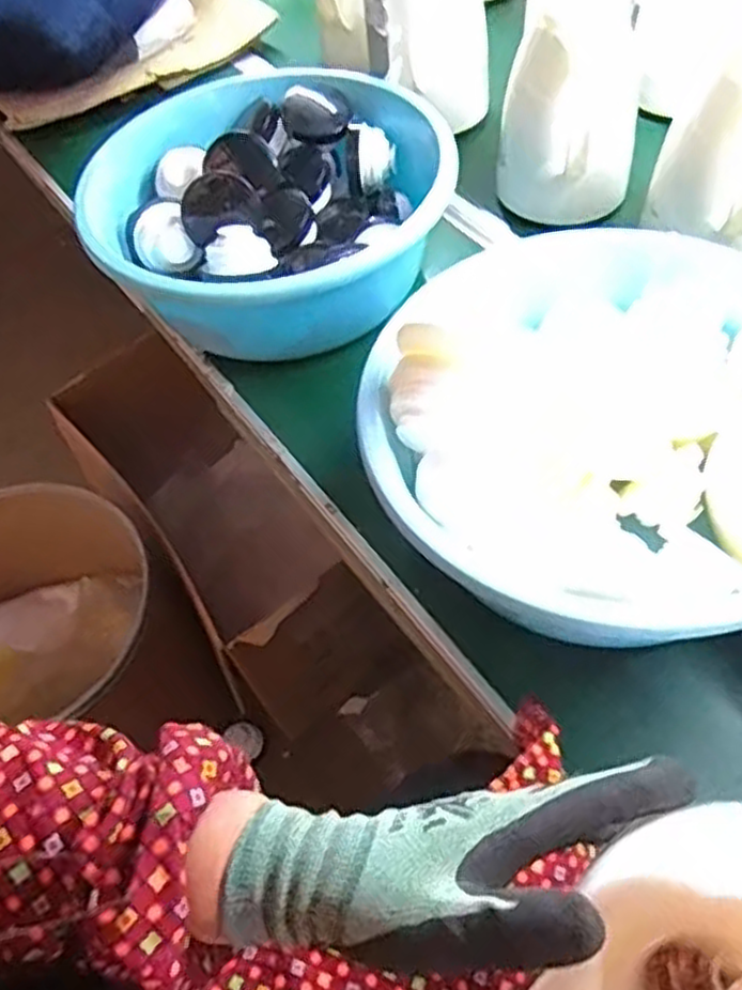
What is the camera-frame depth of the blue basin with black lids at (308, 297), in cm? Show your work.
Opposite edges: (74, 193), (455, 191)
Physical size across the line of sight ≈ 38.5 cm
Size in the image = √((455 - 74)² + (193 - 191)²) = 381 px
Focal length ≈ 780 px
Depth = focal length × physical size / size in the image = 780 × 38.5 / 381 = 78.8 cm
